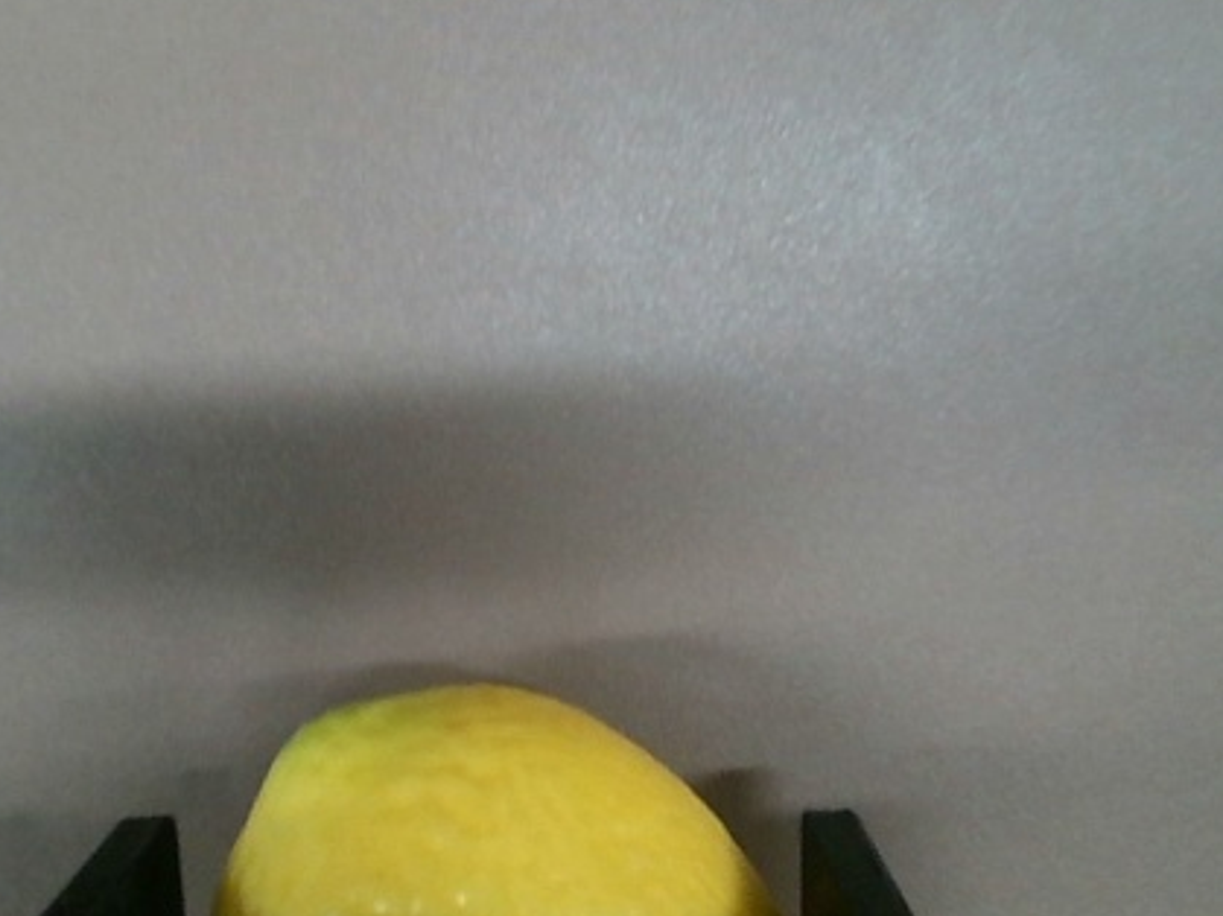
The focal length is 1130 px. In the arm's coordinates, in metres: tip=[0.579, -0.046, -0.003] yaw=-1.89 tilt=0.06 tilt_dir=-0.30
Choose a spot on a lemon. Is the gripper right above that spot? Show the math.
Lemon: pixel (503, 908)
Spot straight below the gripper: (493, 838)
Error right in the picture ~ 0.004 m
Error up in the picture ~ 0.011 m (measured in the arm's xy plane; from this camera angle, the point appears below the landing spot)
Picture right, in the arm's axes = (cos(yaw), sin(yaw)) = (cos(-1.89), sin(-1.89)) = (-0.314, -0.949)
Picture up, in the arm's axes = (-sin(yaw), cos(yaw)) = (0.949, -0.314)
Move = error right * picture right + error up * picture up = 0.004 * (-0.314, -0.949) + 0.011 * (0.949, -0.314) = (0.009, -0.007) m
Target = tip + move = (0.579, -0.046) + (0.009, -0.007) = (0.588, -0.053) m
Length of the move = sqrt(0.009**2 + (-0.007)**2) = 0.011 m
Lined up (within 0.02 m)? 0.011 < 0.02, so yes
